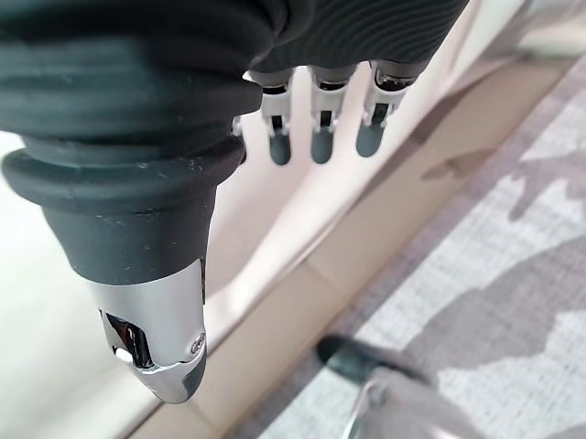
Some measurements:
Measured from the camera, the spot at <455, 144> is 0.377 m away.
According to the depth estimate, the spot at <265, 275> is 0.311 m from the camera.
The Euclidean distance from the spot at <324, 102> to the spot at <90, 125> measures 0.126 m.
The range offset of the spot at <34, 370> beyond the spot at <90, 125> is 0.178 m.
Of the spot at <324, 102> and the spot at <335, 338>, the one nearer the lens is the spot at <324, 102>.
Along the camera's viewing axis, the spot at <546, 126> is 0.568 m out.
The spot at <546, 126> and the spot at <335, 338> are 0.586 m apart.
